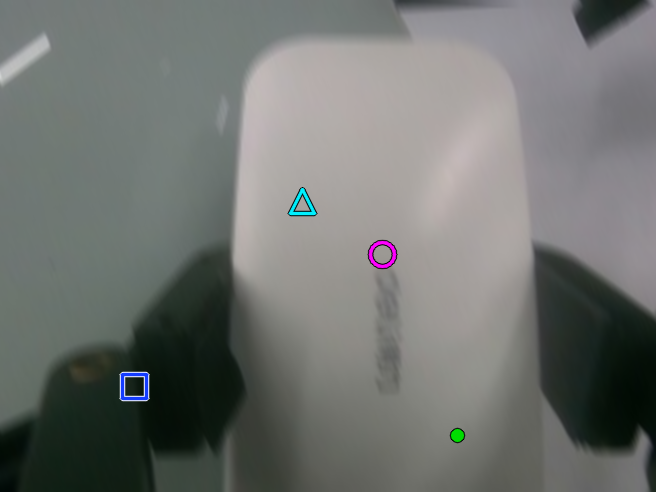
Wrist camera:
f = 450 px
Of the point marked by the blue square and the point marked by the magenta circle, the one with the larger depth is the point marked by the magenta circle.
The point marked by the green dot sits 8.1 cm from the camera.
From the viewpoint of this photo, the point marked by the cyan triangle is 8.9 cm away.
